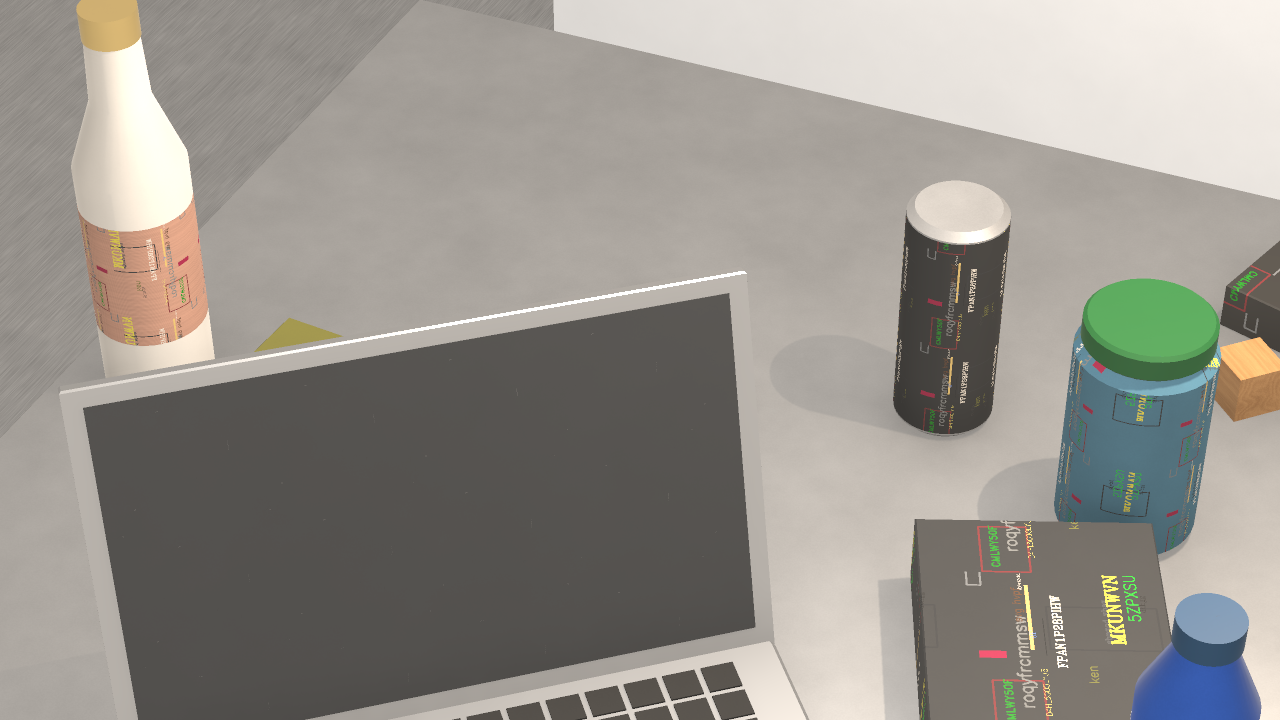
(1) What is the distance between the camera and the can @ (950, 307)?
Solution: approximately 4.6 feet
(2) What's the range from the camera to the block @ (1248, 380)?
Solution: approximately 4.7 feet
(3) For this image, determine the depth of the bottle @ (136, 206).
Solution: approximately 4.6 feet
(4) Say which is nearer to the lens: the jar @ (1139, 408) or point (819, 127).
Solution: the jar @ (1139, 408)
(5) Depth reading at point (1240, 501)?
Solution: approximately 4.6 feet
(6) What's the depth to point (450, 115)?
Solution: approximately 5.5 feet
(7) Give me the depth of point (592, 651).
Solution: approximately 4.2 feet
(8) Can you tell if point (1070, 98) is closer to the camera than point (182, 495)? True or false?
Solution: false
